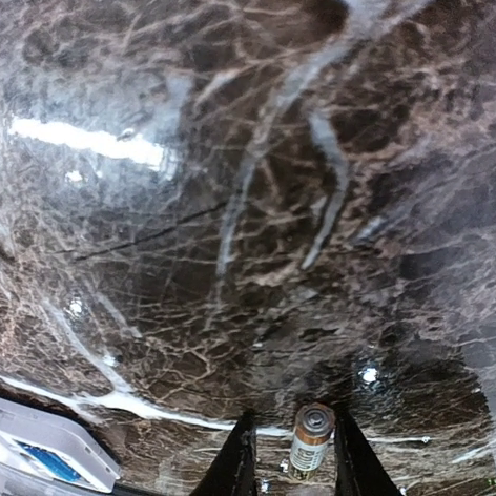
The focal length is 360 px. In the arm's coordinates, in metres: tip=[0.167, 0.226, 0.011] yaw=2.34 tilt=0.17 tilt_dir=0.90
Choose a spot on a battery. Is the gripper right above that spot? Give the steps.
Battery: at (314, 422)
Where the gripper would land: (295, 427)
Offset right in the image ≈ 0.005 m
Offset up in the image ≈ 0.009 m
Image right, in the arm's axes = (cos(yaw), sin(yaw)) = (cos(2.34), sin(2.34)) = (-0.696, 0.718)
Image up, in the arm's axes = (-sin(yaw), cos(yaw)) = (-0.718, -0.696)
Move = offset right × image right + offset up × image up = 0.005 × (-0.696, 0.718) + 0.009 × (-0.718, -0.696) = (-0.010, -0.003) m
New position = tip + move = (0.167, 0.226) + (-0.010, -0.003) = (0.157, 0.223) m
Distance to move = √((-0.010)² + (-0.003)²) = 0.010 m
Lined up (within 0.02 m)? 0.010 < 0.02, so yes
